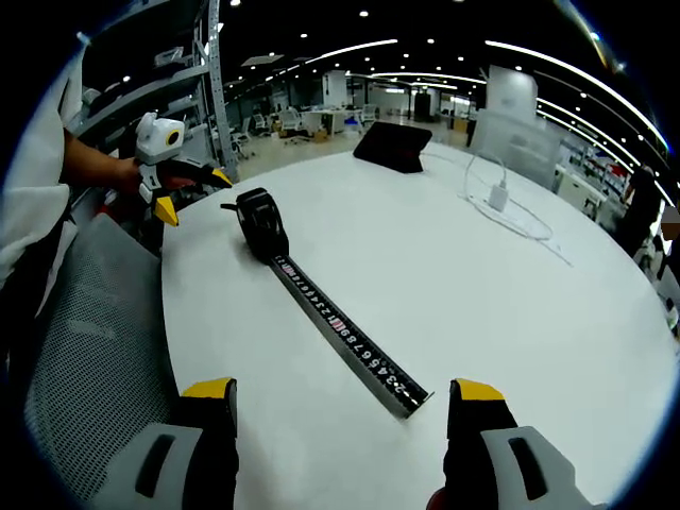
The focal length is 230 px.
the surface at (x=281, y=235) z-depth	266 mm
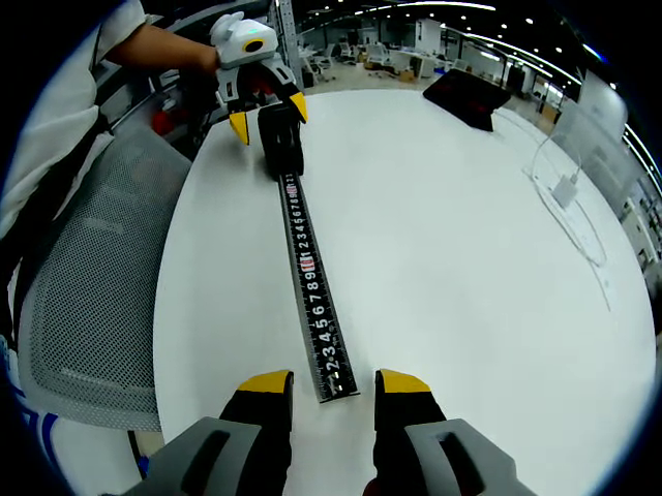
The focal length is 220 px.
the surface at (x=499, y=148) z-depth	299 mm
